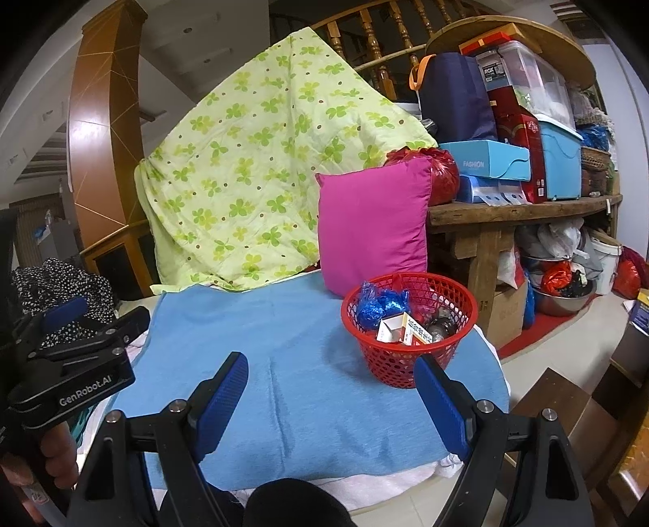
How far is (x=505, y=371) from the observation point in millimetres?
793

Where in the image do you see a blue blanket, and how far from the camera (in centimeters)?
(284, 365), 52.2 centimeters

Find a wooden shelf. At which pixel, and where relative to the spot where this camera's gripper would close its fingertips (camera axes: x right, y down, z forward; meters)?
[523,209], offset (0.595, -0.271, 0.433)

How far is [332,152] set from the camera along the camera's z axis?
2.750 feet

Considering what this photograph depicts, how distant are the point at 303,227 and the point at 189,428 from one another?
115.1 cm

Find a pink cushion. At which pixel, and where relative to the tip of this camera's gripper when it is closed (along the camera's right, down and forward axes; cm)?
[371,225], offset (9.8, -17.6, 42.7)

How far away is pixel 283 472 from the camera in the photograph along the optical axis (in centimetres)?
29.4

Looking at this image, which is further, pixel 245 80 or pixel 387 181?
pixel 245 80

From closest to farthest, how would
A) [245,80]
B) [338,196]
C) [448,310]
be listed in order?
[448,310] → [338,196] → [245,80]

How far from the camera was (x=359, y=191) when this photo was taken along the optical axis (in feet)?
1.890

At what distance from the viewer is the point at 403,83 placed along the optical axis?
1.134 m

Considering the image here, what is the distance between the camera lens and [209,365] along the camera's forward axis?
22.17 inches

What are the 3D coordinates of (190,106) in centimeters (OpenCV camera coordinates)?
(-219.7, -286.4, 272.4)

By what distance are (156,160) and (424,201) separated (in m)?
1.366

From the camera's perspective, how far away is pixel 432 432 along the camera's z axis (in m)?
0.333

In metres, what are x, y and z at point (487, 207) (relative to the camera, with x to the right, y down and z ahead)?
(0.422, -0.209, 0.540)

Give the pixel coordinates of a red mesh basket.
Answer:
[406, 365]

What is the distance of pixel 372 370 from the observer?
17.26 inches

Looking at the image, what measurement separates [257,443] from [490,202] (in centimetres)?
76.9

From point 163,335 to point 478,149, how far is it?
1175 mm

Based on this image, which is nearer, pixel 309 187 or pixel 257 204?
pixel 309 187
